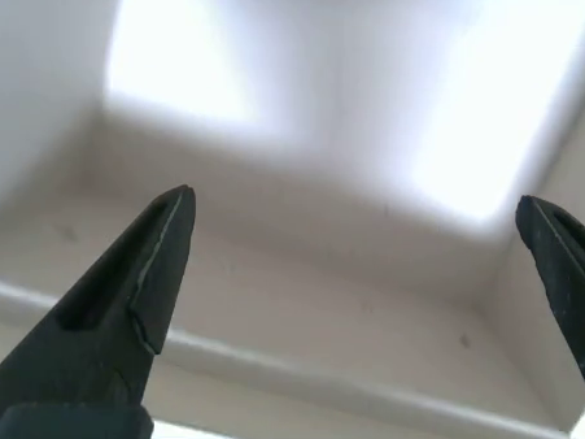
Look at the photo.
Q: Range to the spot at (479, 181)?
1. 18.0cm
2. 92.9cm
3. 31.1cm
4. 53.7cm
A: 3
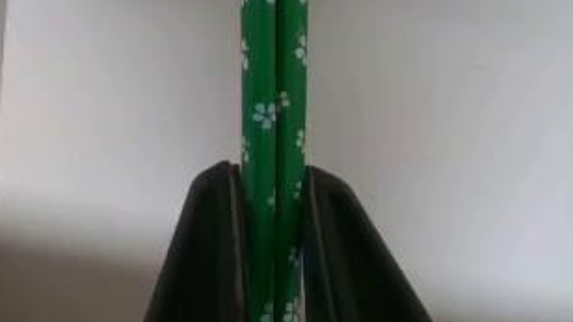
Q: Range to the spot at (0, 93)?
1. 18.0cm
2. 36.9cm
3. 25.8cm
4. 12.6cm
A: 3
